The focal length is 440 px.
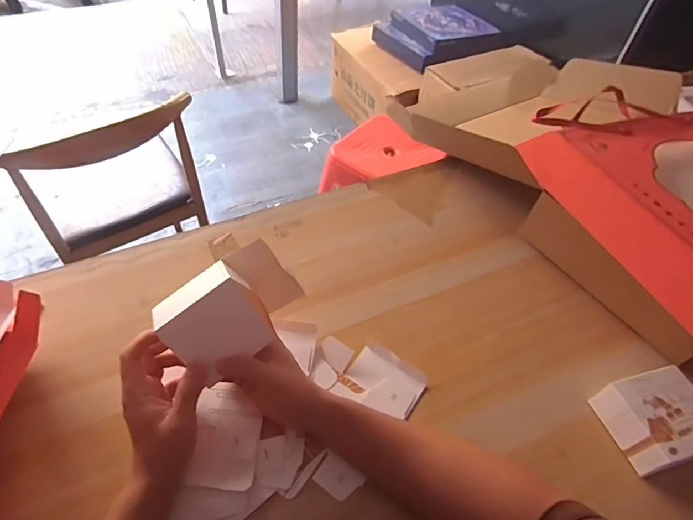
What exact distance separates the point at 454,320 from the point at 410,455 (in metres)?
0.188

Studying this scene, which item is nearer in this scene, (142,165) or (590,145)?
(590,145)

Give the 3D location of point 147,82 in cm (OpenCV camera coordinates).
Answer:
(-108.6, -96.8, 232.3)

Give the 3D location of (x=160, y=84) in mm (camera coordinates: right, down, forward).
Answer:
(-1015, -958, 2333)

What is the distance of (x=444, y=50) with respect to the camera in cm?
184.7

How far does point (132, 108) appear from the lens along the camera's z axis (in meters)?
2.139

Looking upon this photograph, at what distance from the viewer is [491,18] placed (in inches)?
85.01

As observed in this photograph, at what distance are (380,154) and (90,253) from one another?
82.8 cm

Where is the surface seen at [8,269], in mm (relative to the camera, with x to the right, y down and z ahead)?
(-1216, 33, 1488)

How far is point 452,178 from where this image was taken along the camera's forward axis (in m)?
0.773

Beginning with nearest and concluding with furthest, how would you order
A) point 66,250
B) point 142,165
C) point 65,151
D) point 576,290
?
point 576,290, point 65,151, point 66,250, point 142,165

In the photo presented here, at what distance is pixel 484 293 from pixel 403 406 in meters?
0.190

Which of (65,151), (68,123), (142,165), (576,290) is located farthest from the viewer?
(68,123)

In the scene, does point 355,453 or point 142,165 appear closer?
point 355,453

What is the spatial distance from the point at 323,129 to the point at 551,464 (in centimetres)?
190.8

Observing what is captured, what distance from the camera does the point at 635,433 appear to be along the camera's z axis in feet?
1.593

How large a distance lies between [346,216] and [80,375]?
432 millimetres

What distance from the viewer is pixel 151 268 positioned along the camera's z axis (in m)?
0.605

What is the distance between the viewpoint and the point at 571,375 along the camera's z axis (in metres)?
0.559

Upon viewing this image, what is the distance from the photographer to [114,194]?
3.885ft

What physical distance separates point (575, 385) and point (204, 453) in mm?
435

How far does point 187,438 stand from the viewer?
15.83 inches

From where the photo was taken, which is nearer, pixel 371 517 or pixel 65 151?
pixel 371 517
